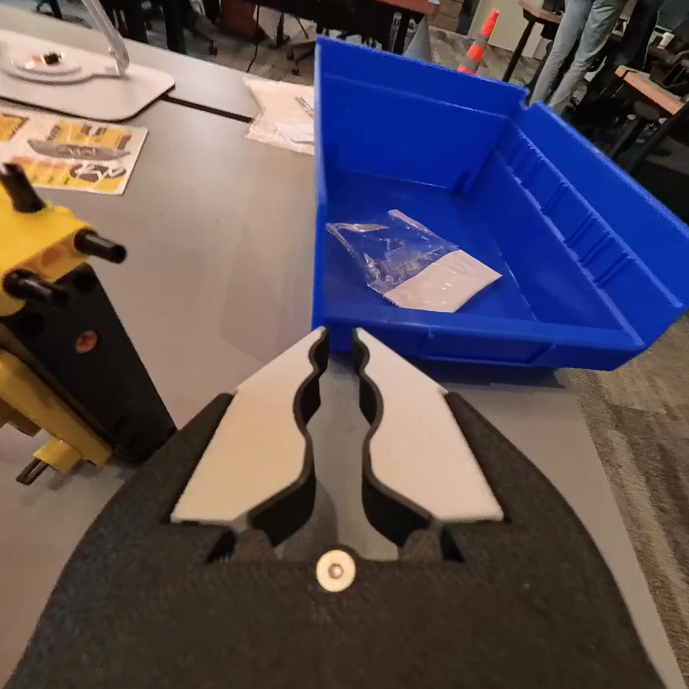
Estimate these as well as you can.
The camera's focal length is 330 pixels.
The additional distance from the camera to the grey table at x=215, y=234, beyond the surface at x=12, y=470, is 5 inches.
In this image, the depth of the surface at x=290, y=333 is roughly 9 inches.
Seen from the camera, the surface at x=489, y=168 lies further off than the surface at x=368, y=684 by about 13 inches.
